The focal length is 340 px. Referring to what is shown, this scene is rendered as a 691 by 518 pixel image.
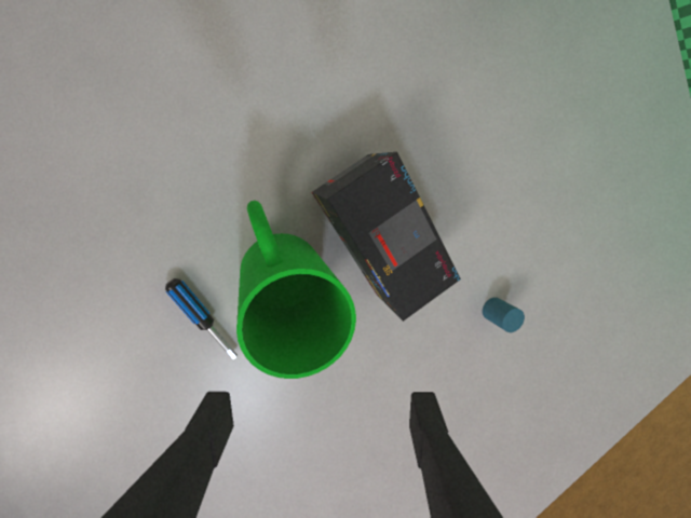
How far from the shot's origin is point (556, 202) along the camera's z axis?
1.177ft

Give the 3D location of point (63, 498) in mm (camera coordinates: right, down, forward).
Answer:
(-247, 209, 293)

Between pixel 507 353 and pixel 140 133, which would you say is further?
pixel 507 353

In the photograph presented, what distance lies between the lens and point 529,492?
479 millimetres

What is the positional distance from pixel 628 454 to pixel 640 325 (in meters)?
1.817

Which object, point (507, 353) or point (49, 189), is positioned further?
point (507, 353)

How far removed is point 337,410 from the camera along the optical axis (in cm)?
35.0

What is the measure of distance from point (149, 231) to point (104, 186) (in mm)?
42

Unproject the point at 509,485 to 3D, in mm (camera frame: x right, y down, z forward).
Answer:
(225, 312, 462)

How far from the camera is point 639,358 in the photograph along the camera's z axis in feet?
1.541

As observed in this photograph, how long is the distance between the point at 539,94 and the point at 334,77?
202 mm

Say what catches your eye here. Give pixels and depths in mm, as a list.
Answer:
- cylinder (503, 314): 340 mm
- screwdriver (195, 311): 270 mm
- mug (289, 307): 301 mm
- box (388, 232): 246 mm

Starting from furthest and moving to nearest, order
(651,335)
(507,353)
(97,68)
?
(651,335), (507,353), (97,68)

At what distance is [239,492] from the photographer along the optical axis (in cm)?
34.3

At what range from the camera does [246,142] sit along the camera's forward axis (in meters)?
0.261

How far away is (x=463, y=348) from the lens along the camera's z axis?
1.232 feet

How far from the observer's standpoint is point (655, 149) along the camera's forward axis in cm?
37.8

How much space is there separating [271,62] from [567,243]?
0.355 meters
